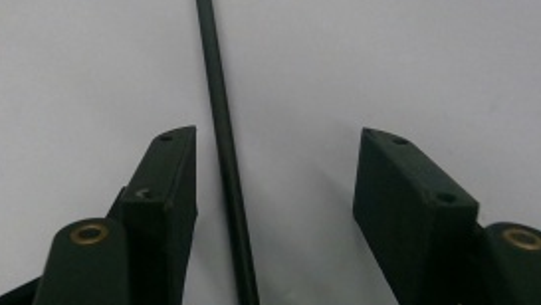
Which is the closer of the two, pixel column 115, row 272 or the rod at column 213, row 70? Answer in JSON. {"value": "pixel column 115, row 272"}
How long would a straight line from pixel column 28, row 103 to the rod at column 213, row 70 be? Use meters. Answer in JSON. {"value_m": 0.058}
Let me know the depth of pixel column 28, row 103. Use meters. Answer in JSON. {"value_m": 0.126}
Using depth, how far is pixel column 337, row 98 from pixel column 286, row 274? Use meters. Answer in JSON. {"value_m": 0.053}
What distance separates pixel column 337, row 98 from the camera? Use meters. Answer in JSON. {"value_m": 0.130}
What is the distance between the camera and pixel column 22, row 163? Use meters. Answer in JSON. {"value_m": 0.120}
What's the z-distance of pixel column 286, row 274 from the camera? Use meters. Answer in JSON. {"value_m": 0.112}
